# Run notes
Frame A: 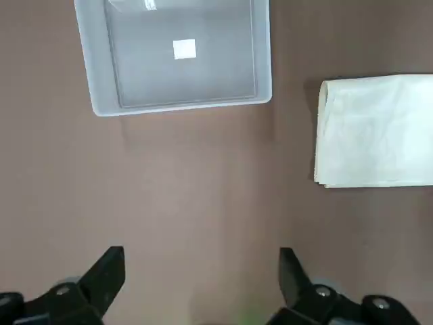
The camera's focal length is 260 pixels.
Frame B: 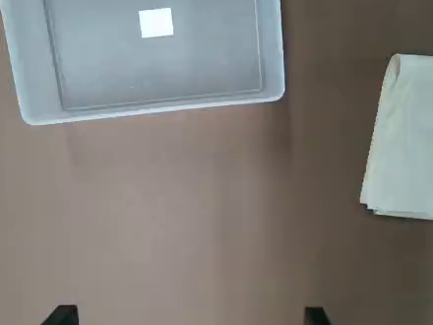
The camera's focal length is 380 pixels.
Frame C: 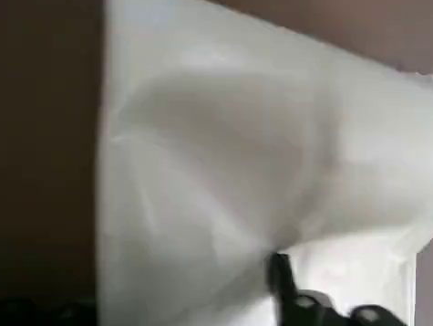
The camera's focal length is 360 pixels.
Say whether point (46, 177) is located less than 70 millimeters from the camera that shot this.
no
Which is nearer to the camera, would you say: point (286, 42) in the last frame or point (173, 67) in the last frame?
point (173, 67) in the last frame
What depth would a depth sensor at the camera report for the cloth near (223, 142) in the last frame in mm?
about 142 millimeters
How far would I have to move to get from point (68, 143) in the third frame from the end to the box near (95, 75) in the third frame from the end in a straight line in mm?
about 188 millimeters
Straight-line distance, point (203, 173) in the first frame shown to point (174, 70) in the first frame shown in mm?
about 231 millimeters
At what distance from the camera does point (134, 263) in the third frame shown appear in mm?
about 133 millimeters
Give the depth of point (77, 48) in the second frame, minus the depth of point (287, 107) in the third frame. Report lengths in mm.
409 millimeters
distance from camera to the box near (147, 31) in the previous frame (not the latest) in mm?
about 557 millimeters
